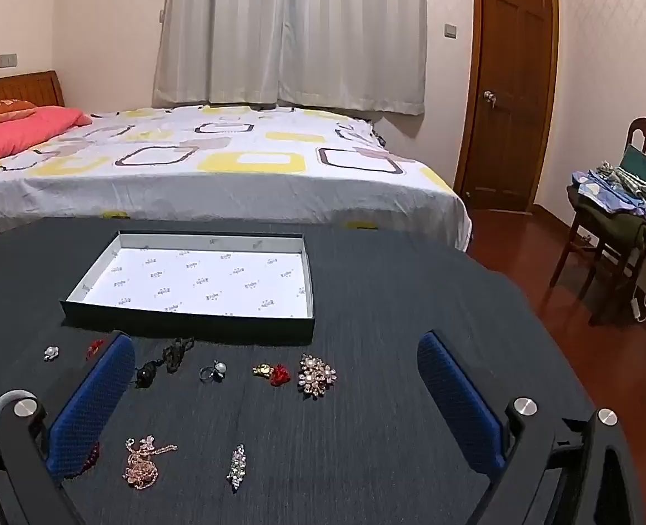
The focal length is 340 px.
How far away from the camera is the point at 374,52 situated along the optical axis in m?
1.752

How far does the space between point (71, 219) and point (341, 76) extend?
1.673 m

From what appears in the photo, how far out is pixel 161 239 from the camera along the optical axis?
1.760ft

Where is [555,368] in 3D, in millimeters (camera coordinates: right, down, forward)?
(323, 148, 374)

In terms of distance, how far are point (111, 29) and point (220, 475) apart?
8.144ft

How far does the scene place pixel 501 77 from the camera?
1.878 meters

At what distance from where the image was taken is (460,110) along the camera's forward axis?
6.670ft

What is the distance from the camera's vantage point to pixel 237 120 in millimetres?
1442

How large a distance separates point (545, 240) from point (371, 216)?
6.469ft

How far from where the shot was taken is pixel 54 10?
132.4 centimetres

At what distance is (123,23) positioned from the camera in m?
1.525

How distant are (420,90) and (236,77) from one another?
1.140m

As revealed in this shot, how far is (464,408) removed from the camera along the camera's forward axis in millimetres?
83

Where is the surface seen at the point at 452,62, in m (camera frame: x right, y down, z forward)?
(0.901, -1.274, 1.854)

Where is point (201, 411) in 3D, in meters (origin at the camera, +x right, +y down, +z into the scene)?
(-0.113, 0.149, 0.297)

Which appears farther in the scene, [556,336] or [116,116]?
[116,116]

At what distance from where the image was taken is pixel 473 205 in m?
2.372

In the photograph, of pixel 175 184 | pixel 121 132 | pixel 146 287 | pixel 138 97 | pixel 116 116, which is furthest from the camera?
pixel 138 97

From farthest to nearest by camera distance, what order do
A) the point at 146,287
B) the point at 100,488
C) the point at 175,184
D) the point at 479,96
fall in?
the point at 479,96 > the point at 175,184 > the point at 146,287 > the point at 100,488

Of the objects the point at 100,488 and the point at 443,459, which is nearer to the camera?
the point at 100,488

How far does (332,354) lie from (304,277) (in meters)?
0.151

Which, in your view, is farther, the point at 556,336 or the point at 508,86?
the point at 508,86

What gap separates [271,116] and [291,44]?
1.776ft
